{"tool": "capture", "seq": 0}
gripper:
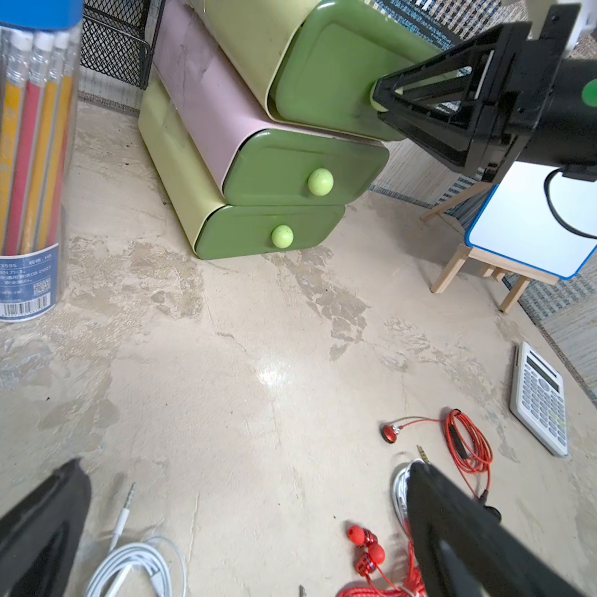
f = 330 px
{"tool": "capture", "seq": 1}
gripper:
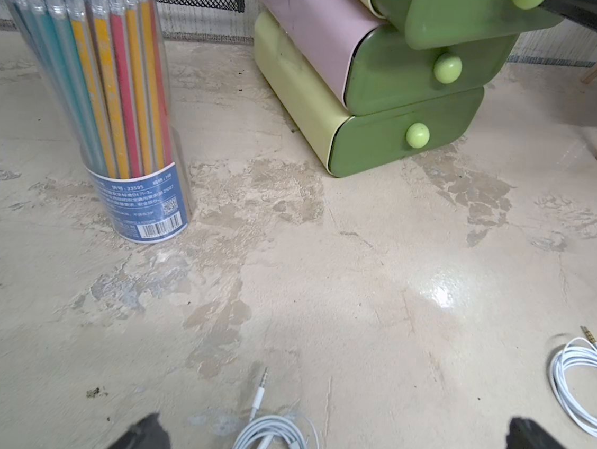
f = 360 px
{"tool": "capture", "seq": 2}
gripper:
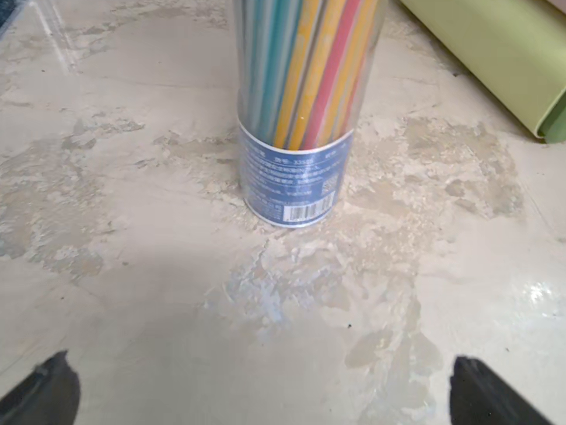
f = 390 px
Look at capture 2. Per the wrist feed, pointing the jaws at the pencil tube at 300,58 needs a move up.
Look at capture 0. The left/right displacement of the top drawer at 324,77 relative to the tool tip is 5 cm right.
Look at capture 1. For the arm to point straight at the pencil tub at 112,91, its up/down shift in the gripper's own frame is 7 cm up.
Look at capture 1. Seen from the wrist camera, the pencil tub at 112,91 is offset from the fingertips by 13 cm left.
